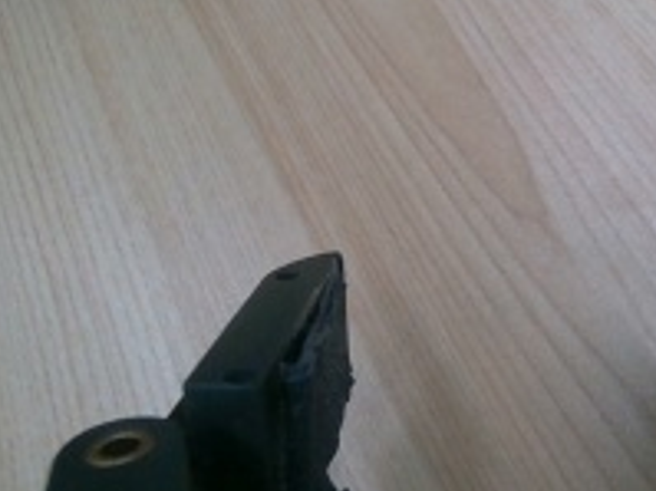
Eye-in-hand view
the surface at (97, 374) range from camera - 13.7 centimeters
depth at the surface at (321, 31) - 16.4 centimeters
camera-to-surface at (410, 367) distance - 12.1 centimeters
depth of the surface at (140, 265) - 14.6 centimeters
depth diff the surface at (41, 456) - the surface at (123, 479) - 7.0 centimeters
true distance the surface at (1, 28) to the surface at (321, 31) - 8.1 centimeters
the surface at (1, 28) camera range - 19.1 centimeters
